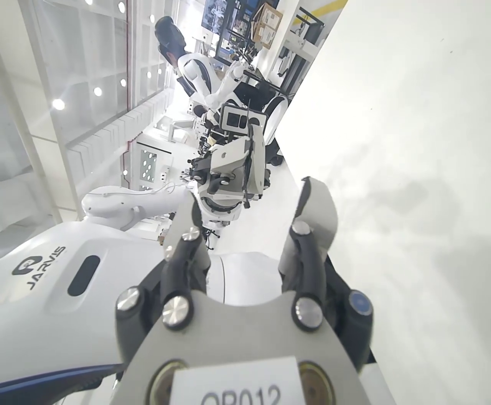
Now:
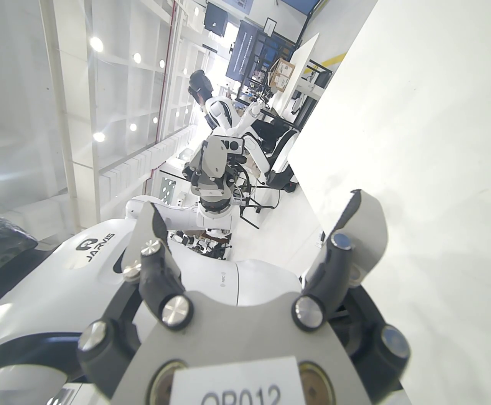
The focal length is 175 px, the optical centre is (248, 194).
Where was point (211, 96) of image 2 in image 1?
[184, 53]
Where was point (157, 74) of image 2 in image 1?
[117, 22]
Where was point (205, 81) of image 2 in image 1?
[175, 33]
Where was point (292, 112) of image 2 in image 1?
[279, 74]
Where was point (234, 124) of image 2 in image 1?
[214, 89]
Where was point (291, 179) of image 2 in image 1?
[278, 152]
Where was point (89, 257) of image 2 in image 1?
[32, 284]
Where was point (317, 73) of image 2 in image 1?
[307, 24]
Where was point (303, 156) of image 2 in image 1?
[291, 135]
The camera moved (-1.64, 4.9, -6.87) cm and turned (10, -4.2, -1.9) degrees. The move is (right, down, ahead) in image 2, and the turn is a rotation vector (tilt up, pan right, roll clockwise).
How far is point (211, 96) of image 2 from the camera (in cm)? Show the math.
Match in image 1: (184, 53)
Lens distortion: small
Corrected for the turn = (184, 53) rotated by (-10, 4.2, 1.9) degrees = (208, 98)
Shift in x = 208 − 211 = -3 px, too small to triangulate
Depth by eye ≈ 160.7 cm
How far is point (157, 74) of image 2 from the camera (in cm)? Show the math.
Match in image 1: (117, 22)
Lens distortion: too large to triangulate
Depth by eye ≈ 459.7 cm
